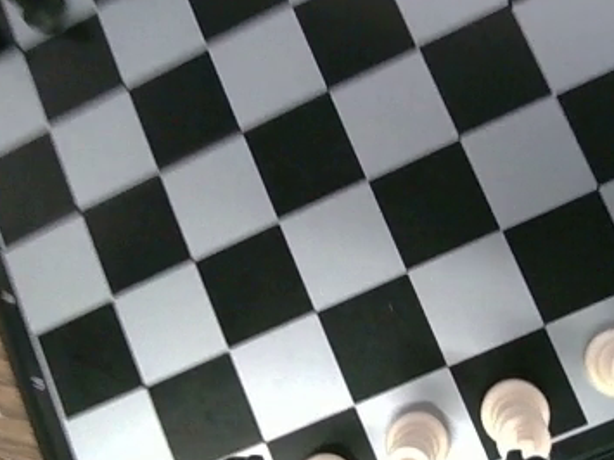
Need depth of the point at x=104, y=324 from the camera. Measure in centimetres. Tell me briefly.
Answer:
Roughly 23.3 cm.
From where this photo was taken, how far away is the point at x=128, y=7? Measure in centimetres. Tell me briefly.
Answer:
Maybe 24.2 cm.
So how far away from us is the point at x=580, y=40 in this picture? Measure in centimetres. Tell me briefly.
Answer:
20.2 cm or so.
What depth does the camera see the point at x=594, y=59 at? Measure in centimetres. Answer in a sentence.
Answer:
I'd say 20.0 cm.
Can you tell if the point at x=303, y=161 is more than 10 cm away from the camera?
Answer:
yes
What is the depth value of the point at x=25, y=56? Measure in centimetres. Tell me briefly.
Answer:
Depth: 25.1 cm.
Camera-to-point at x=367, y=329 range? Measure in centimetres. Tell me briefly.
Answer:
About 21.0 cm.
